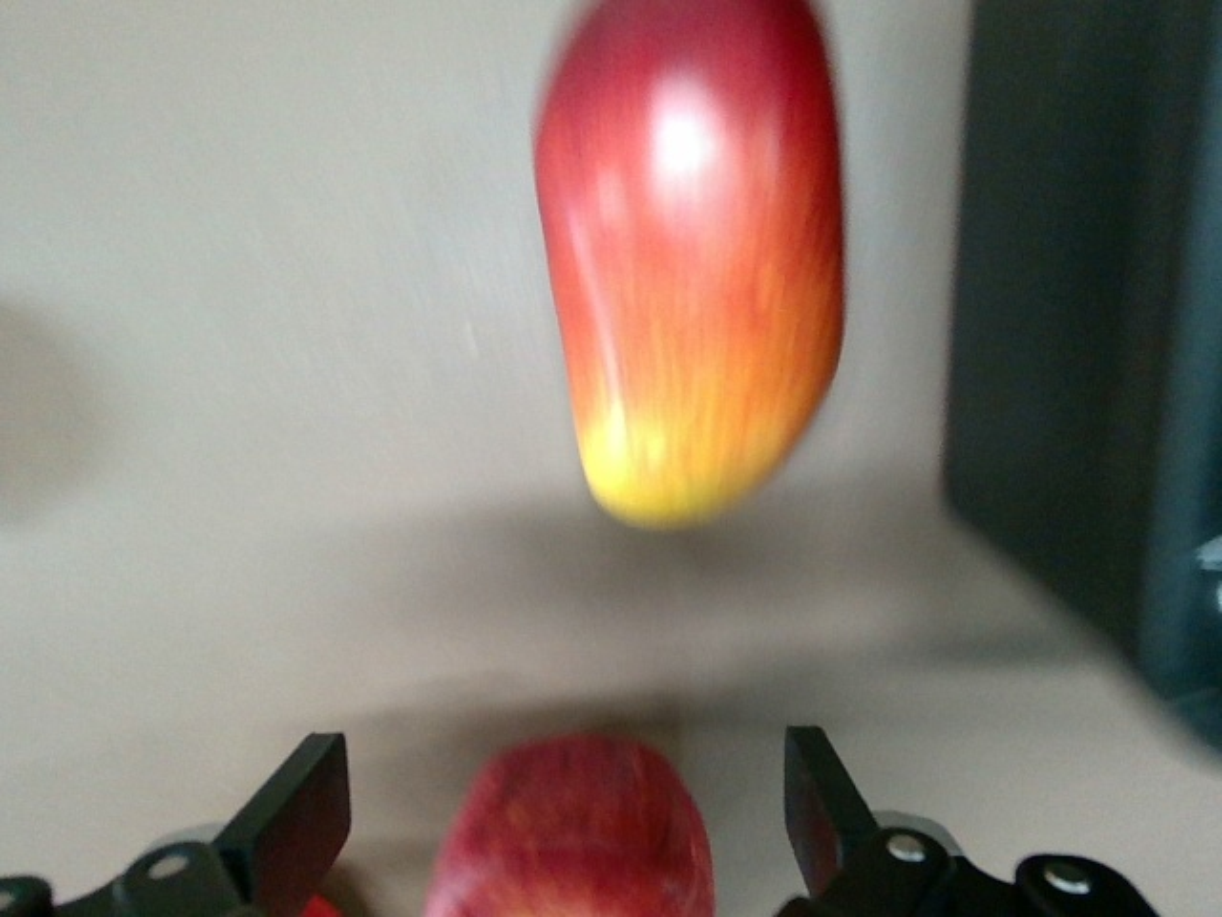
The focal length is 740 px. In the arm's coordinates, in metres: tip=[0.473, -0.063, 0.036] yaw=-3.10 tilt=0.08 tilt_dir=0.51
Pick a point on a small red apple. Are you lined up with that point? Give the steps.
Small red apple: at (569, 849)
Where the gripper would land: (590, 675)
Error right in the picture ≈ 0.002 m
Error up in the picture ≈ -0.013 m
Picture right, in the arm's axes = (cos(yaw), sin(yaw)) = (cos(-3.10), sin(-3.10)) = (-0.999, -0.042)
Picture up, in the arm's axes = (-sin(yaw), cos(yaw)) = (0.042, -0.999)
Move = error right · picture right + error up · picture up = 0.002 · (-0.999, -0.042) + (-0.013) · (0.042, -0.999) = (-0.003, 0.013) m
New position = tip + move = (0.473, -0.063) + (-0.003, 0.013) = (0.470, -0.050) m
Length of the move = √((-0.003)² + 0.013²) = 0.013 m
Lined up (within 0.02 m)? 0.013 < 0.02, so yes
